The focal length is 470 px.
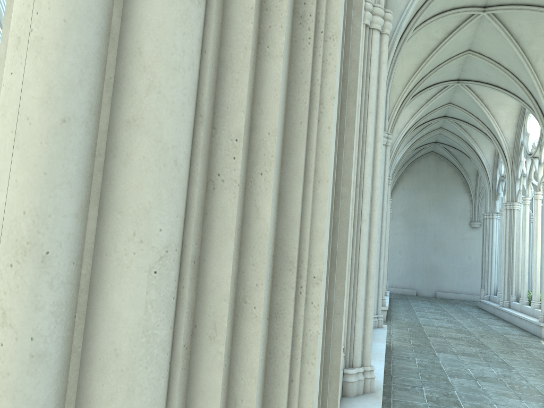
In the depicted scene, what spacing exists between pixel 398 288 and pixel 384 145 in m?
17.6

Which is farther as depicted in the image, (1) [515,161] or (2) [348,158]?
(1) [515,161]

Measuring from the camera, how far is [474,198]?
2470 cm

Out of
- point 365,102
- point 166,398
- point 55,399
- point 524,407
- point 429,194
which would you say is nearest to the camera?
point 55,399

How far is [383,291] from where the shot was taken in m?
13.3

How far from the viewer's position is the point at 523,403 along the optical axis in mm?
5700

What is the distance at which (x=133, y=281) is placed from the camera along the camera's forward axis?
63 cm

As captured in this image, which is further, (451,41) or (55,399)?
(451,41)

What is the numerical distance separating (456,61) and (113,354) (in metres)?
15.3

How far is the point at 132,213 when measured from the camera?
635 mm

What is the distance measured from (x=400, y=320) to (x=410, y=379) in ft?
23.4

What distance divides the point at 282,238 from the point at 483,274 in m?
21.5

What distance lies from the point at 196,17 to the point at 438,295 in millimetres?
25912

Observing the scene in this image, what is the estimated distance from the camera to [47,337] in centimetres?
57

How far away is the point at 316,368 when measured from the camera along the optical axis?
76 cm

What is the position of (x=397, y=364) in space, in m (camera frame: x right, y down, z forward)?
(1.97, 2.51, 7.38)

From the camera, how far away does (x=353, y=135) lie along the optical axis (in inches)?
47.2

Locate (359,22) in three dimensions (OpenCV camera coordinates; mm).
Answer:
(229, -475, 1230)

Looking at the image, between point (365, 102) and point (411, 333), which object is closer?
point (365, 102)

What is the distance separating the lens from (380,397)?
165 inches

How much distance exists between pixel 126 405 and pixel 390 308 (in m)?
16.7

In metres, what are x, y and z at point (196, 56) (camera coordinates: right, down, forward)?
(-0.11, -0.22, 0.70)

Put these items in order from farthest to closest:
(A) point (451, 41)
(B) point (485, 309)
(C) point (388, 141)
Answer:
(B) point (485, 309)
(A) point (451, 41)
(C) point (388, 141)
